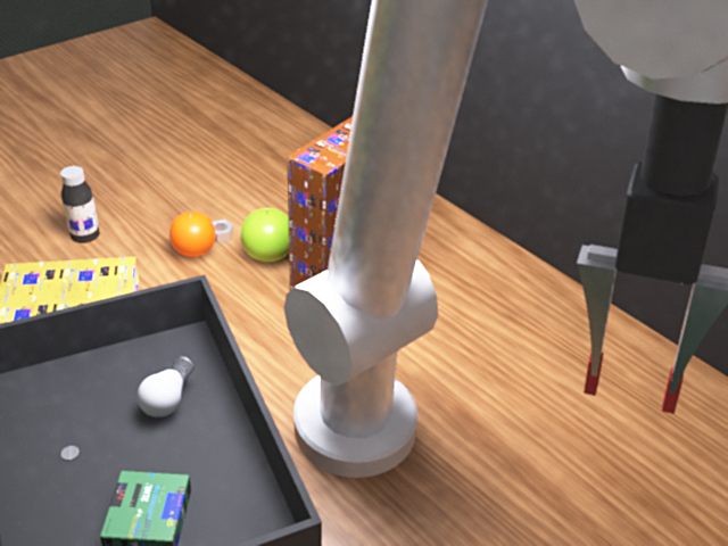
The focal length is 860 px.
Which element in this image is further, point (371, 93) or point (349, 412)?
point (349, 412)

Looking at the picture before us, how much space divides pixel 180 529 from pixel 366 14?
0.839m

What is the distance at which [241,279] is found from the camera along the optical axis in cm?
121.7

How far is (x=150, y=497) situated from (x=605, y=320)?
1.732ft

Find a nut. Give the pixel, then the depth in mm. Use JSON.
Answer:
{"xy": [223, 231], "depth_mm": 1273}

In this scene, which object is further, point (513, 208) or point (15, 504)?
point (513, 208)

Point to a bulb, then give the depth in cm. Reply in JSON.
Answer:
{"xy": [164, 389], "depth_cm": 98.5}

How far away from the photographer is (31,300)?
3.662 feet

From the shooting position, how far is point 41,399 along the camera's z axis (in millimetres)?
1025

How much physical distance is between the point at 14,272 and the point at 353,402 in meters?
0.536

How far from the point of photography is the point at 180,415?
101.5 cm

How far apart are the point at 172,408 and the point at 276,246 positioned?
0.305m

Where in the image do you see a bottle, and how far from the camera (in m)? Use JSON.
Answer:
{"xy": [79, 206], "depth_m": 1.224}

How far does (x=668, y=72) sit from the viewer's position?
43.8 cm

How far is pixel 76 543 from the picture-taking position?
2.887 feet

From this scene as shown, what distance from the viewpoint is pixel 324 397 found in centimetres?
94.7

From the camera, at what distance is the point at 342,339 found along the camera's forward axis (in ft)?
2.704

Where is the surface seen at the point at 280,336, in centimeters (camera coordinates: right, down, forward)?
(-11.0, 8.3, 113.2)

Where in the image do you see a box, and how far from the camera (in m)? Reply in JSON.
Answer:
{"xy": [147, 510], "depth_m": 0.881}

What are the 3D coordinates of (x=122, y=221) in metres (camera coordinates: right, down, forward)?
(-0.369, -0.079, 1.310)

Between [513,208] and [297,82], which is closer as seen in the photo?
[513,208]
